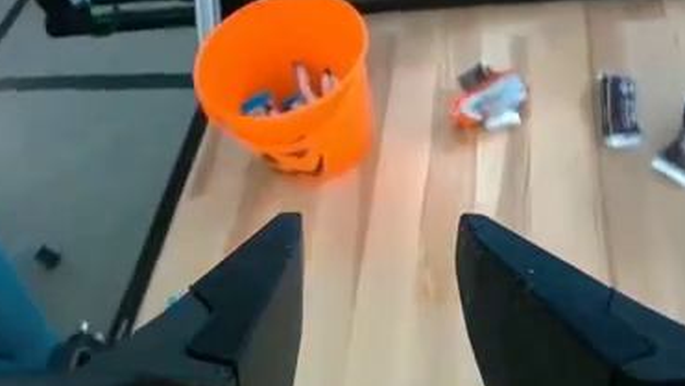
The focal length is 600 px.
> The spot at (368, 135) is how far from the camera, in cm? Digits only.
54.0
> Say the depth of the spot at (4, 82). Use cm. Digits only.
218.2
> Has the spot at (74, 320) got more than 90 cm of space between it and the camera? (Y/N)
Y
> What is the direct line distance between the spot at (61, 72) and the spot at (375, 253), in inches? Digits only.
78.6
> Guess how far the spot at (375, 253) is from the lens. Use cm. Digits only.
49.4
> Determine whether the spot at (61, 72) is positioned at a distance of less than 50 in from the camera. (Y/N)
N
